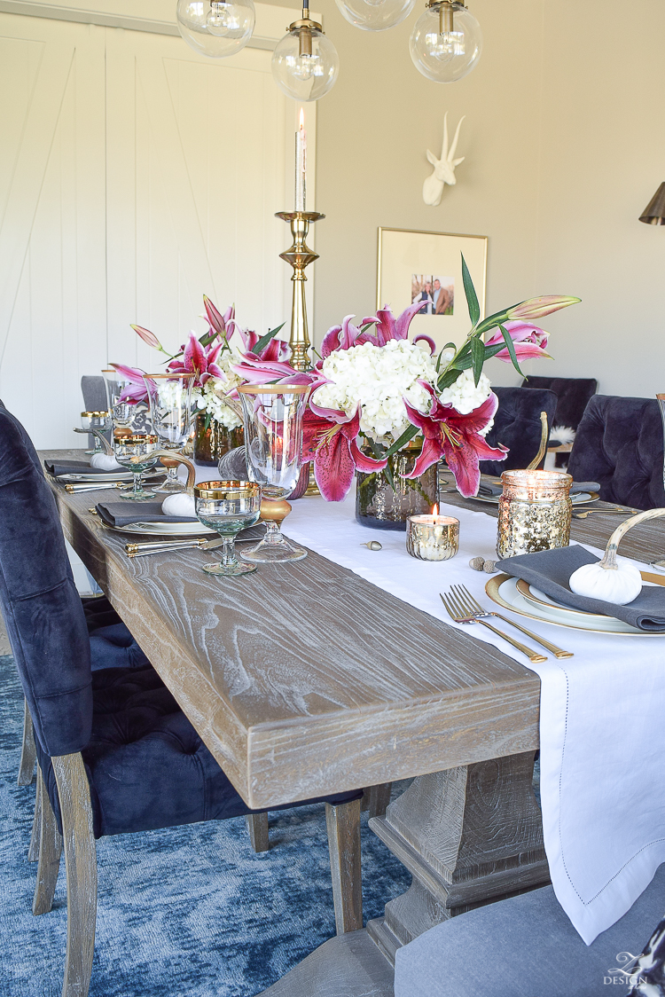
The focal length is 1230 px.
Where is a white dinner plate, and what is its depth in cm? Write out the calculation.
Location: (574, 498)
Edge pixels: (473, 499), (599, 497)
Apparent size = √((599 − 473)² + (499 − 497)²) = 126 px
Actual size ≈ 21.2 cm
Distance from the camera = focal length × actual size ÷ apparent size = 1230 × 21.2 ÷ 126 = 207.0 cm
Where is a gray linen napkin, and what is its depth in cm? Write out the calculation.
Location: (499, 488)
Edge pixels: (478, 490), (599, 487)
Apparent size = √((599 − 478)² + (490 − 487)²) = 121 px
Actual size ≈ 21.2 cm
Distance from the camera = focal length × actual size ÷ apparent size = 1230 × 21.2 ÷ 121 = 215.5 cm
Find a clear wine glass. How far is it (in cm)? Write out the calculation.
Location: (274, 459)
Edge pixels: (272, 384), (274, 561)
Apparent size = √((274 − 272)² + (561 − 384)²) = 177 px
Actual size ≈ 23.8 cm
Distance from the camera = focal length × actual size ÷ apparent size = 1230 × 23.8 ÷ 177 = 165.4 cm
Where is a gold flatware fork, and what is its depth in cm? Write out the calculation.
Location: (481, 612)
Edge pixels: (453, 590), (571, 657)
Apparent size = √((571 − 453)² + (657 − 590)²) = 136 px
Actual size ≈ 16.3 cm
Distance from the camera = focal length × actual size ÷ apparent size = 1230 × 16.3 ÷ 136 = 147.4 cm
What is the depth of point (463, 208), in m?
4.665
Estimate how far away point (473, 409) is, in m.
1.674
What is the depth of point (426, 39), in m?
2.528
